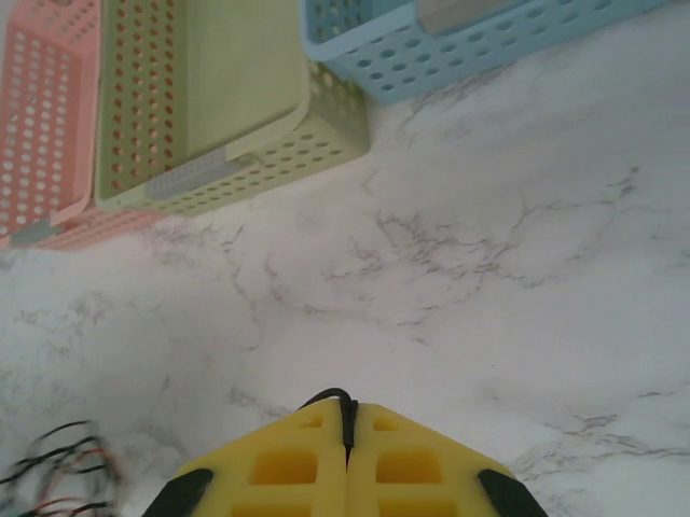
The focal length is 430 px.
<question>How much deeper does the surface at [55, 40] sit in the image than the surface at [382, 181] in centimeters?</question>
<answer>22.8</answer>
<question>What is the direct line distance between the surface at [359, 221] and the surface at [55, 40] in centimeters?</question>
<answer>49.2</answer>
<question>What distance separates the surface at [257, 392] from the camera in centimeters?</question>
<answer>32.1</answer>
